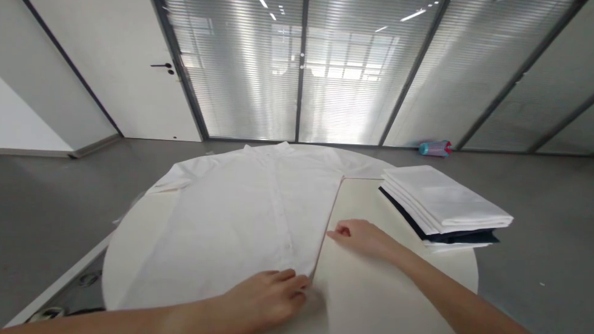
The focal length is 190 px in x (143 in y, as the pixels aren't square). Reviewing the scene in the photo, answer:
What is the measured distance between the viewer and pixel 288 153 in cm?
74.5

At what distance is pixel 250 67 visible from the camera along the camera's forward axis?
337.3 centimetres

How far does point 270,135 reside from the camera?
5241 millimetres

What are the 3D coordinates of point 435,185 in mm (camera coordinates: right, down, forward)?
(312, 56, 413)

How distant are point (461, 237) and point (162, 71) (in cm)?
246.9

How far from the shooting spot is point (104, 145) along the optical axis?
2.256 m

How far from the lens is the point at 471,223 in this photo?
332 millimetres

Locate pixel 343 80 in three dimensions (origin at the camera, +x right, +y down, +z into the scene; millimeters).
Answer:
(1647, -4010, 6668)

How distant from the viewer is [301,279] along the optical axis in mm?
266

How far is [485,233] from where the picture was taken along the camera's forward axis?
0.371 meters

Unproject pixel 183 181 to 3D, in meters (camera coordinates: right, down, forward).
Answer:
(-0.324, 0.055, 0.573)

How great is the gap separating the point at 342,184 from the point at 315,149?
26.8 cm

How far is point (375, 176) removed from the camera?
0.613 m

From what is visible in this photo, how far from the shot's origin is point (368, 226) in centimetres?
34.9
